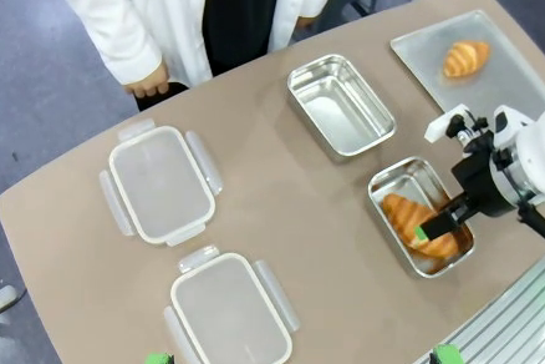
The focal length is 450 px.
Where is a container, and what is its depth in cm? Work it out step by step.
Position in the image: (349, 120)
Edges: (311, 62), (368, 148)
Size in pixels = √((368 − 311)² + (148 − 62)²) = 103 px
Physical size ≈ 18.4 cm
Depth = focal length × physical size / size in pixels = 450 × 18.4 / 103 = 80.4 cm
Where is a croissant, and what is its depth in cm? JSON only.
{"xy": [468, 55], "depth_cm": 83.0}
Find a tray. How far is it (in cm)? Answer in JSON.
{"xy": [507, 80], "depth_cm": 88.9}
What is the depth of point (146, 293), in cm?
65.4
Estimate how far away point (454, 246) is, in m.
0.709
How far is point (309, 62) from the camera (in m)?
0.749
